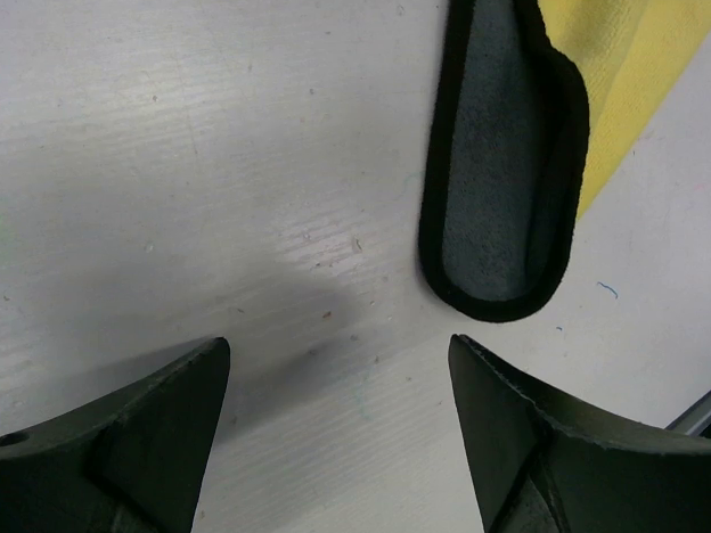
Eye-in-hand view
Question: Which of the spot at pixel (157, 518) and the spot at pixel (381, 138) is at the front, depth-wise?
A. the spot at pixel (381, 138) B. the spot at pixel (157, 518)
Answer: B

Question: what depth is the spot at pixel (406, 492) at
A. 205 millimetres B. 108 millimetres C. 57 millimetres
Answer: A

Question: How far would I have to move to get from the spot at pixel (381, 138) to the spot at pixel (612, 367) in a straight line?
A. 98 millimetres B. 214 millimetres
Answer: B

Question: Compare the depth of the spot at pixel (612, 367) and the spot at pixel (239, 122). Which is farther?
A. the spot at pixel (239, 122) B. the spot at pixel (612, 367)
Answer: B

